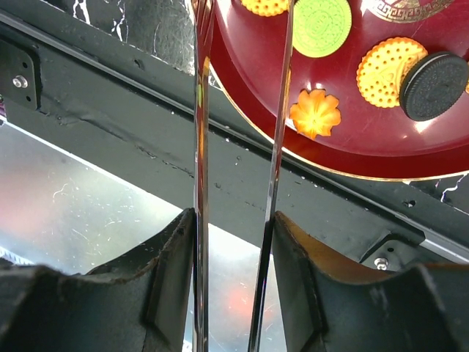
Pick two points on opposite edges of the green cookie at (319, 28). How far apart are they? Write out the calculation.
Real size ≈ 4.0 cm
Endpoints: (293, 28), (349, 28)
Size in pixels = 349 - 293 = 56 px
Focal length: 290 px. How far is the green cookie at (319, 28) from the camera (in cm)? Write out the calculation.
Distance = focal length · real size / size in pixels = 290 · 4.0 / 56 = 20.7 cm
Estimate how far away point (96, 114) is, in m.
0.318
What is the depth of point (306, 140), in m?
0.258
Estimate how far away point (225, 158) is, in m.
0.305
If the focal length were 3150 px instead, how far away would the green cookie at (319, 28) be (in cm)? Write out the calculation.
Distance = focal length · real size / size in pixels = 3150 · 4.0 / 56 = 225.0 cm
